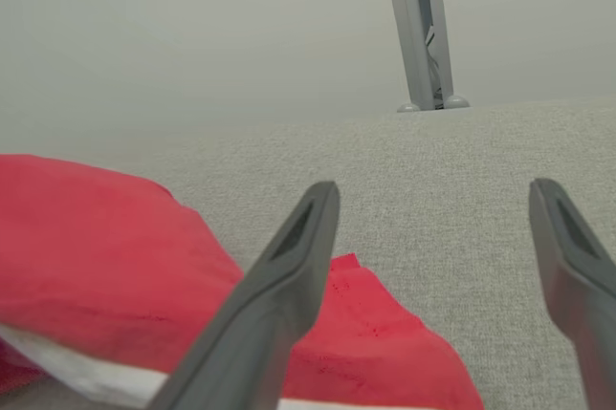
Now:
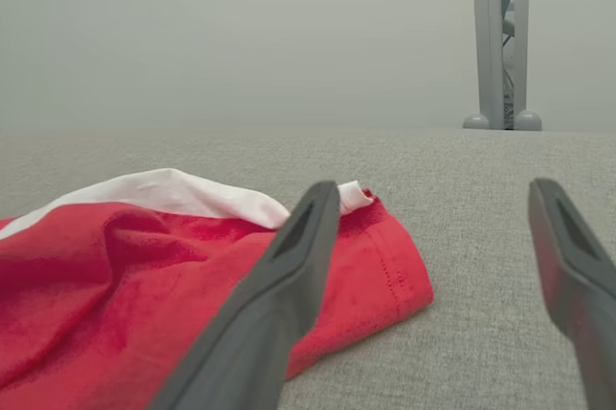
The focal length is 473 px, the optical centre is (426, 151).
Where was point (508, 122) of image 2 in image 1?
[439, 107]
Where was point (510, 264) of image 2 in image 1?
[415, 217]
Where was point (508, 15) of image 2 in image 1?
[426, 7]
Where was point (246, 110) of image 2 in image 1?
[180, 122]
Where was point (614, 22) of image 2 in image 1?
[522, 4]
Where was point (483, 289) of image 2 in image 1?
[391, 239]
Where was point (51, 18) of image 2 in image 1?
out of view
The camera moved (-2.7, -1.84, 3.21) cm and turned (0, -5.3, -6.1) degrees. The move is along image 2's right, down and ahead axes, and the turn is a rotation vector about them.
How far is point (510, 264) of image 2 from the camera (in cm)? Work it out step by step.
In image 1: (415, 217)
Lens distortion: small
Corrected for the turn = (415, 217) rotated by (0, 5.3, 6.1) degrees = (452, 218)
Parallax in x = 452 − 510 = -58 px
Pixels from centre = 452 − 426 = 26 px
Depth = (focal length × move right − pixels from centre × move ahead) / parallax = (473 × (-2.7) − 26 × 3.21) / (-58) = (-1277.1 − 83.46) / (-58) = -1360.56 / (-58) = 23.5 cm
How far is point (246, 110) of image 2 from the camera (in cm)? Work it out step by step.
In image 1: (180, 122)
Lens distortion: small
Corrected for the turn = (180, 122) rotated by (0, 5.3, 6.1) degrees = (237, 101)
Parallax in x = 237 − 246 = -9 px, too small to triangulate
Estimated depth ≈ 76.7 cm
